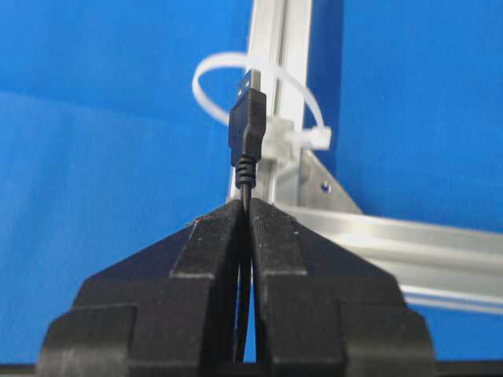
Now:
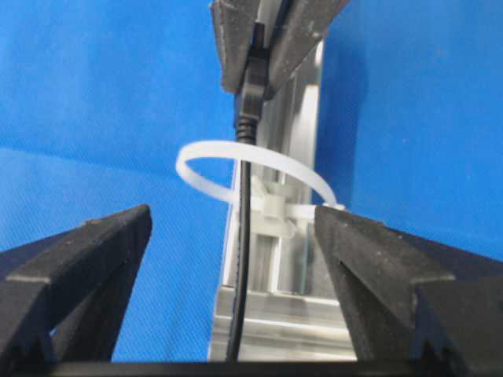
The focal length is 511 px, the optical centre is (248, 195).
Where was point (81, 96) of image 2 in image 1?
[107, 59]
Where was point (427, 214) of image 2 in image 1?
[402, 158]
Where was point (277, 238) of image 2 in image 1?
[275, 160]
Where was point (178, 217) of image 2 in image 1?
[190, 156]
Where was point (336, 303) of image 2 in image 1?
[325, 213]
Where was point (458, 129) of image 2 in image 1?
[427, 90]
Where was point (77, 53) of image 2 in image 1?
[104, 25]
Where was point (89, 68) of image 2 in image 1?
[114, 37]
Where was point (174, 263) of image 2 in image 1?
[186, 193]
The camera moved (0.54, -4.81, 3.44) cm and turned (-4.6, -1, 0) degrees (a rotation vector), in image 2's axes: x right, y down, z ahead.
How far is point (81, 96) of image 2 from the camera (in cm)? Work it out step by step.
Same point in image 1: (107, 59)
Lens distortion: small
Corrected for the turn = (107, 59) rotated by (4.6, 1, 0) degrees = (113, 15)
Parallax in y = 15 − 96 = -81 px
Pixels from centre = 15 − 195 = -180 px
Depth = (focal length × move down − pixels from centre × move ahead) ÷ parallax = (511 × (-4.81) − (-180) × 3.44) ÷ (-81) = (-2457.91 − (-619.2)) ÷ (-81) = -1838.71 ÷ (-81) = 22.7 cm
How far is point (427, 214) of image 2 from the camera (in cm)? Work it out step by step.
Same point in image 1: (402, 158)
Lens distortion: small
Corrected for the turn = (402, 158) rotated by (4.6, 1, 0) degrees = (413, 116)
Parallax in y = 116 − 214 = -98 px
Pixels from centre = 116 − 195 = -79 px
Depth = (focal length × move down − pixels from centre × move ahead) ÷ parallax = (511 × (-4.81) − (-79) × 3.44) ÷ (-98) = (-2457.91 − (-271.76)) ÷ (-98) = -2186.15 ÷ (-98) = 22.3 cm
